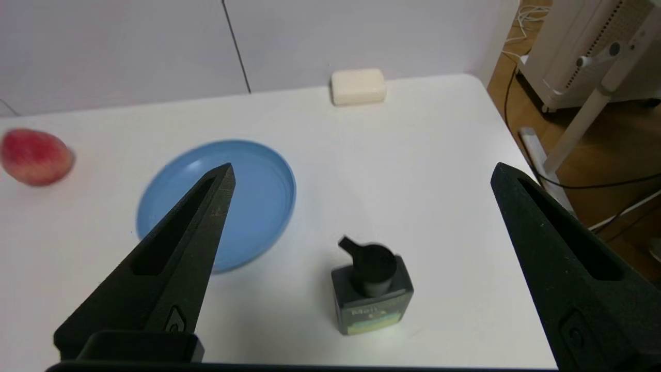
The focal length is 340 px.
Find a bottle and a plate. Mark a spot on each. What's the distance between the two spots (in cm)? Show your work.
Bottle: at (373, 285), depth ≈ 23.8 cm
Plate: at (265, 190), depth ≈ 45.1 cm
Gap in the image plane ≈ 13.7 cm
Depth gap = 45.1 − 23.8 = 21.3 cm
Total distance = √(gap in the image plane² + depth gap²) = √(13.7² + 21.3²) = 25.3 cm
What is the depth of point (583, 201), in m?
1.295
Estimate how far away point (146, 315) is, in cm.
6.4
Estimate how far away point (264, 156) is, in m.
0.474
